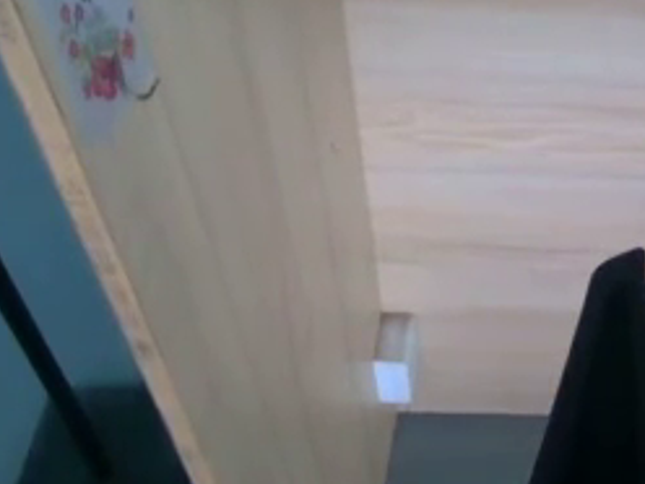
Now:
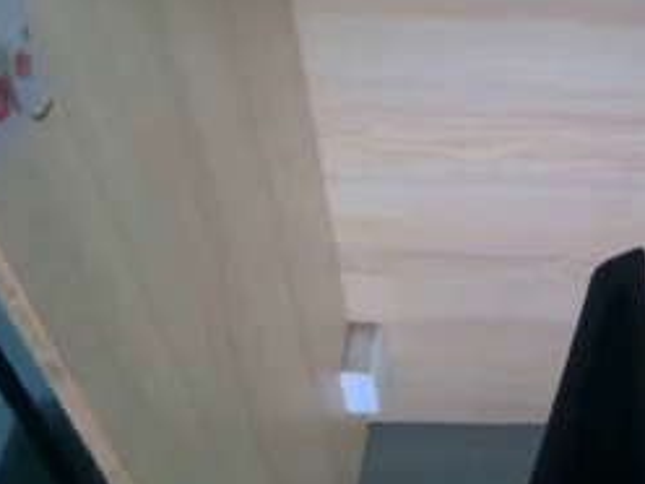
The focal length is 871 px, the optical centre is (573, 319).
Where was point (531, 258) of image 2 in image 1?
[566, 250]
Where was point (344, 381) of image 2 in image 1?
[378, 370]
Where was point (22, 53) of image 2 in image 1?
[128, 34]
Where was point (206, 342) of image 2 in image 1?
[267, 326]
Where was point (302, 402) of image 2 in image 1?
[341, 389]
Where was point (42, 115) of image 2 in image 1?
[147, 95]
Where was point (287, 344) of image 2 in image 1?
[332, 331]
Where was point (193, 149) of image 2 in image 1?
[260, 134]
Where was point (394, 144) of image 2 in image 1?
[435, 134]
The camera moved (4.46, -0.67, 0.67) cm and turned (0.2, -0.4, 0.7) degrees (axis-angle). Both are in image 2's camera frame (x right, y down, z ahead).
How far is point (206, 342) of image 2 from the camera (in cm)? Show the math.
In image 1: (267, 326)
Lens distortion: small
Without the rotation = (267, 326) rotated by (-0.2, 0.4, -0.7) degrees = (274, 333)
Parallax in x = 274 − 206 = 68 px
Pixels from centre = 274 − 573 = -299 px
Depth = (focal length × move right − pixels from centre × move ahead) / parallax = (871 × 4.46 − (-299) × 0.67) / 68 = (3884.66 − (-200.33)) / 68 = 4084.99 / 68 = 60.1 cm
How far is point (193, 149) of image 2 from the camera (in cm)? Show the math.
In image 1: (260, 134)
Lens distortion: small
Without the rotation = (260, 134) rotated by (-0.2, 0.4, -0.7) degrees = (265, 141)
Parallax in x = 265 − 193 = 72 px
Pixels from centre = 265 − 573 = -308 px
Depth = (focal length × move right − pixels from centre × move ahead) / parallax = (871 × 4.46 − (-308) × 0.67) / 72 = (3884.66 − (-206.36)) / 72 = 4091.02 / 72 = 56.8 cm
